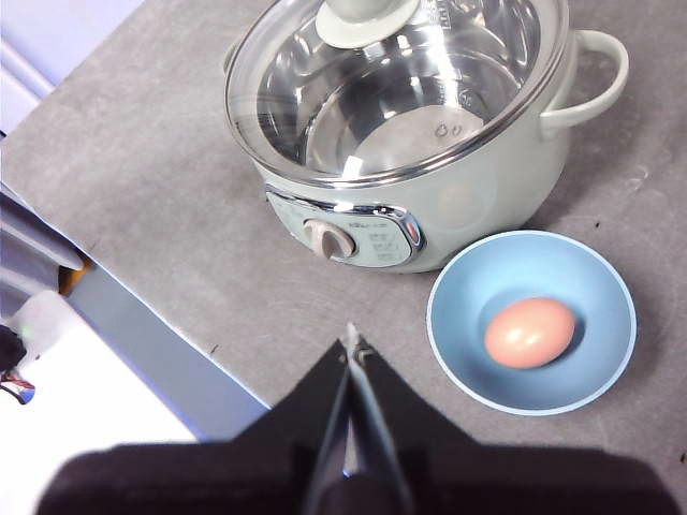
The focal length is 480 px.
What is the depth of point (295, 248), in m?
0.454
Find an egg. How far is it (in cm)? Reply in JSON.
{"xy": [528, 335], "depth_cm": 31.1}
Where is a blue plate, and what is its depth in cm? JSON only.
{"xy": [505, 268], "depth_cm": 34.7}
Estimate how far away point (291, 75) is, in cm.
39.7
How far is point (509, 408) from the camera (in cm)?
27.9
